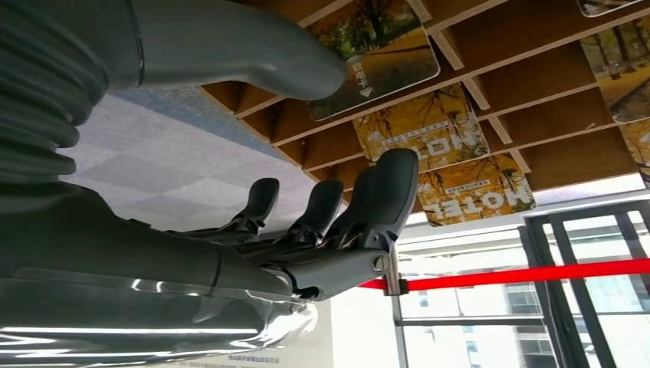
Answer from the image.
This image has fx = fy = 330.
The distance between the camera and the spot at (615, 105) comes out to 5 in.
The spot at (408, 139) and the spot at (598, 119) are 3 in apart.
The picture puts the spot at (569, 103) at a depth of 6 in.
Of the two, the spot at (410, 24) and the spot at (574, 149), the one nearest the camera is the spot at (410, 24).
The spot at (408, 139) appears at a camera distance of 6 in.
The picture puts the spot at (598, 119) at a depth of 6 in.
